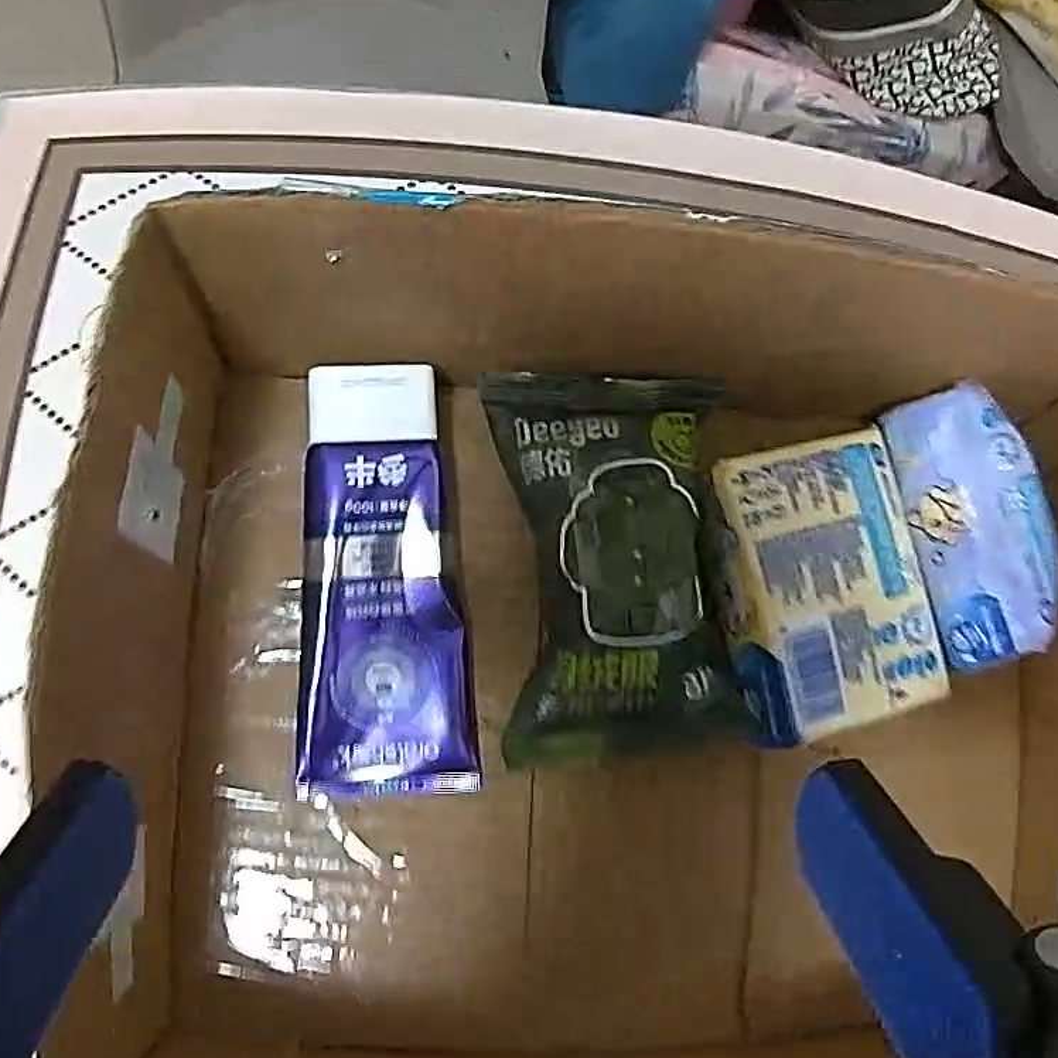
[INFO] purple pack pixel: (381, 591)
[INFO] pixel of the yellow pack: (830, 606)
